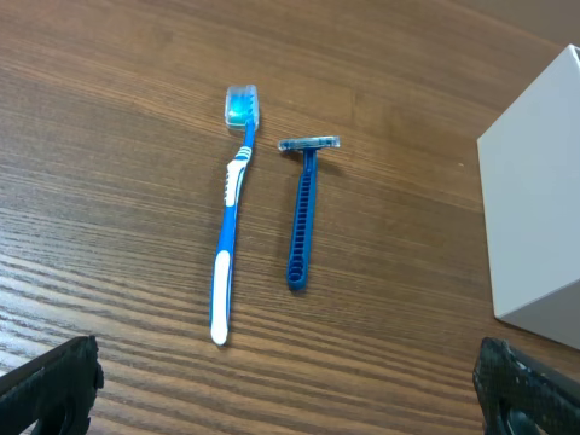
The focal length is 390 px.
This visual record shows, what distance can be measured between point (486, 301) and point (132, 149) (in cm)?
25.5

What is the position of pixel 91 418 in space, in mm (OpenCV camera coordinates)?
(-85, 86, 166)

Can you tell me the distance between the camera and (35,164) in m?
0.224

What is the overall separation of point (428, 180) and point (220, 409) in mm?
231

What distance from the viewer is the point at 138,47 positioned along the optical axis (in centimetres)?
30.4

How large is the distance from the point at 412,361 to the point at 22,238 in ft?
0.726

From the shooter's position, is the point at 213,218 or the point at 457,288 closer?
the point at 213,218

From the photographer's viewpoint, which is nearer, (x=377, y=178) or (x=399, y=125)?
(x=377, y=178)

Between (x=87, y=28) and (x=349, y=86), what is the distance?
0.220 m

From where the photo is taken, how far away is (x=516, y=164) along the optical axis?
289mm

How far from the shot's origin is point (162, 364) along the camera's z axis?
0.186 metres

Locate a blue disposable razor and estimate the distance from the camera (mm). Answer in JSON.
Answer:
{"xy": [301, 212], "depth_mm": 252}

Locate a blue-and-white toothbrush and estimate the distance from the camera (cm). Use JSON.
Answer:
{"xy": [225, 230], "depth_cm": 22.5}

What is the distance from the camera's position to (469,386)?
227mm

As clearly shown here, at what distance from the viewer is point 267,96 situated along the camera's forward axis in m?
0.317

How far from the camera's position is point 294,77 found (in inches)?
13.40

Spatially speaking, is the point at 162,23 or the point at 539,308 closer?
the point at 539,308

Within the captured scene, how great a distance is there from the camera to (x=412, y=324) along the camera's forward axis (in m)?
0.239

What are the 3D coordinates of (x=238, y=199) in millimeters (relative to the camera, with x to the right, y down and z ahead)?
(-33, -11, 252)
